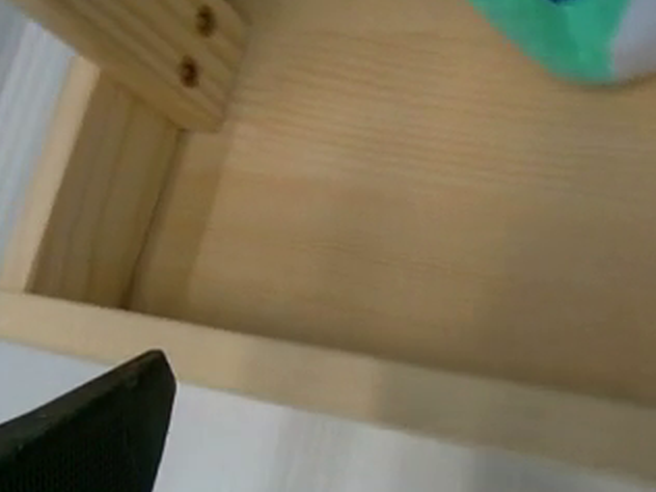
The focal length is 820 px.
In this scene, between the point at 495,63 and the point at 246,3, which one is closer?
the point at 495,63

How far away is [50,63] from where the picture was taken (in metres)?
0.386

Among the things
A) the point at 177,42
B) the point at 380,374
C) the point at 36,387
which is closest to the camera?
the point at 380,374

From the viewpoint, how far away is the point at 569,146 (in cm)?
25.1

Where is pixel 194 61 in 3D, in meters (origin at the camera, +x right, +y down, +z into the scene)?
(-0.047, -0.067, 0.305)

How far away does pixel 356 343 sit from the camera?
26.4 centimetres

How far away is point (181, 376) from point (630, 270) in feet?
0.435

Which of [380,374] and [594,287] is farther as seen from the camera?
[594,287]

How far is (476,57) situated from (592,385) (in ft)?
0.394

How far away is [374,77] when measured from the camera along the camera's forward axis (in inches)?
11.61

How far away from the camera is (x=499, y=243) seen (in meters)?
0.252

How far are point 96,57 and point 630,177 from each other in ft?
0.576

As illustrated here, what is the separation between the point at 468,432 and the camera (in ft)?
0.630

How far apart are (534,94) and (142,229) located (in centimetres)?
15.1

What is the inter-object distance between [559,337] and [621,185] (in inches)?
1.98

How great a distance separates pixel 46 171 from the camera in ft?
0.940

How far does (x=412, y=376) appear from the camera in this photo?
201 millimetres

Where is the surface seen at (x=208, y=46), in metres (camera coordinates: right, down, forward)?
(-0.043, -0.073, 0.310)

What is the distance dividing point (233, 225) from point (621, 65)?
0.146 m

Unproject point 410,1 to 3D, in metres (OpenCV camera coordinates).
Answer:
(0.030, -0.090, 0.299)

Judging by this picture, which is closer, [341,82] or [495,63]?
[495,63]

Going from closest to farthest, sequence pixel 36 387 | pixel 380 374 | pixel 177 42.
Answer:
pixel 380 374 → pixel 177 42 → pixel 36 387

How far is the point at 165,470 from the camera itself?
288 millimetres
